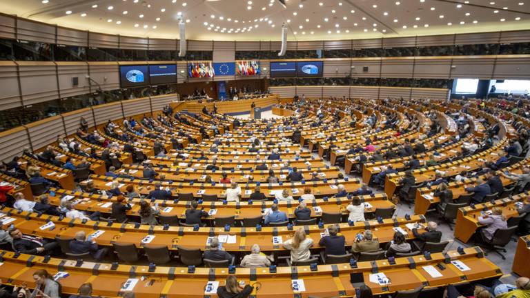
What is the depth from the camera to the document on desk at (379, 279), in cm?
578.7
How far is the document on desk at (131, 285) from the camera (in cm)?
572.7
